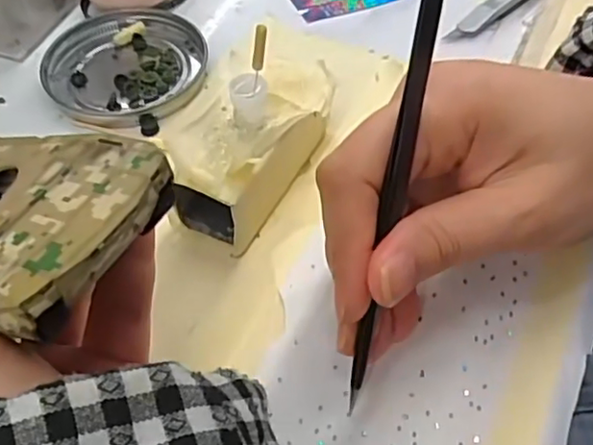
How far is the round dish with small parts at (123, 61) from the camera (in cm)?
31.0
